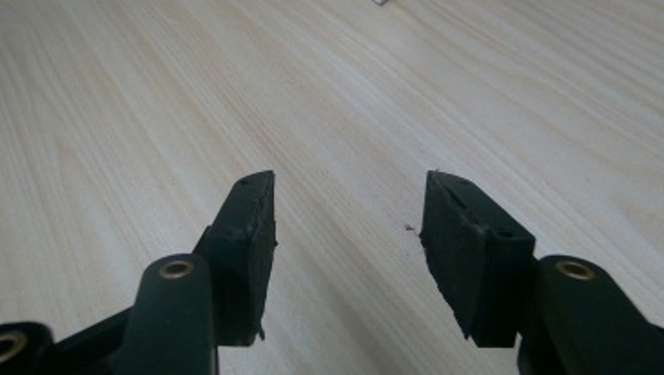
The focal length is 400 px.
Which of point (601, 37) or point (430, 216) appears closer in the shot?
point (430, 216)

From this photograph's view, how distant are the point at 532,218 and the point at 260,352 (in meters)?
0.119

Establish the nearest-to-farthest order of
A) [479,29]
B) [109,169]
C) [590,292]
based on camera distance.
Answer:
[590,292] → [109,169] → [479,29]

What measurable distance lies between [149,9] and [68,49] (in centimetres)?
5.3

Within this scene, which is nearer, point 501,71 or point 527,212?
point 527,212

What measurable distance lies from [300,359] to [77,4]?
250 mm

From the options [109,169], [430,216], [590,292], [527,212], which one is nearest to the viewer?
[590,292]

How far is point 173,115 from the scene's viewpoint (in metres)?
0.196

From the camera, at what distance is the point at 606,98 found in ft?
0.601

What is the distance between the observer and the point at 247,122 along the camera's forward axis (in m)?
0.191

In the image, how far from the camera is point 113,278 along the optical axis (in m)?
0.163

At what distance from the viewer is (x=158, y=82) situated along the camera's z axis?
205mm

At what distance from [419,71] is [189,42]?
0.128m

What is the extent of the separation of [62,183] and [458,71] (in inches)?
7.87

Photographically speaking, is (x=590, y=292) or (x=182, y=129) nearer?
(x=590, y=292)

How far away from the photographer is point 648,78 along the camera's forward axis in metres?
0.186

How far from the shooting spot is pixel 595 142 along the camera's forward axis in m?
0.174

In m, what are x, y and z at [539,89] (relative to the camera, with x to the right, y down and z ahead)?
(0.097, -0.046, 0.187)

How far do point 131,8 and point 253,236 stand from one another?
0.226 metres

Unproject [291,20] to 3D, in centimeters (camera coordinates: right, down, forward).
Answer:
(-2.3, -9.4, 21.7)

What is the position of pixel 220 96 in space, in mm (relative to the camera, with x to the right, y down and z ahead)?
(-57, -46, 198)

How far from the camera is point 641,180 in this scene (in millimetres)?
166

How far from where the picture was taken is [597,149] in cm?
17.3
